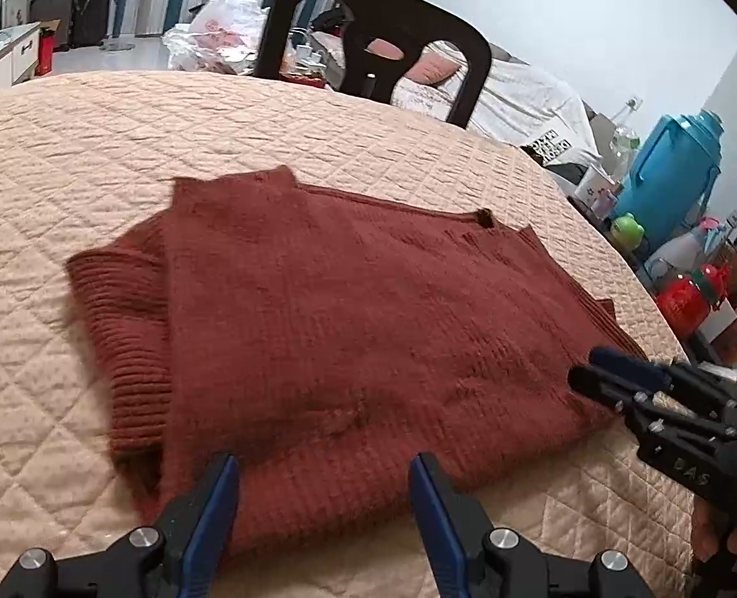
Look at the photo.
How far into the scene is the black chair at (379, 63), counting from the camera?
Roughly 0.578 metres.
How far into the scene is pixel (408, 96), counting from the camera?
Roughly 1.953 metres.
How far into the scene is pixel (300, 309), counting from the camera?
Roughly 0.163 metres.
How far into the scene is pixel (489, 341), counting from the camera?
Roughly 0.201 metres.
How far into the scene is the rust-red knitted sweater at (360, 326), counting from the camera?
Roughly 0.172 metres.
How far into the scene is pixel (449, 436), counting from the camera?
Roughly 0.151 metres.
